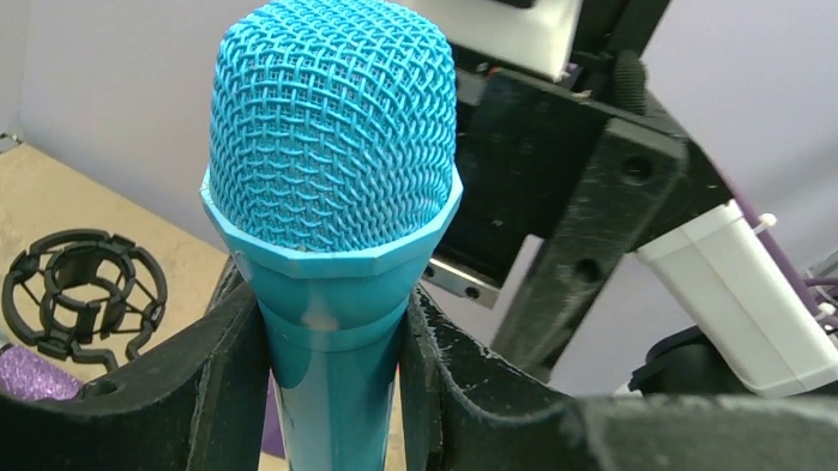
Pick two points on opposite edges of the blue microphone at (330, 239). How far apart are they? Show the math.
Real size ≈ 3.7 cm
Endpoints: (223, 239), (439, 239)
Apparent size = 439 − 223 = 216 px
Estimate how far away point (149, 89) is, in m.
0.711
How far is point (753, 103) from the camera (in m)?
0.535
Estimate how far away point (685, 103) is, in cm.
55.2
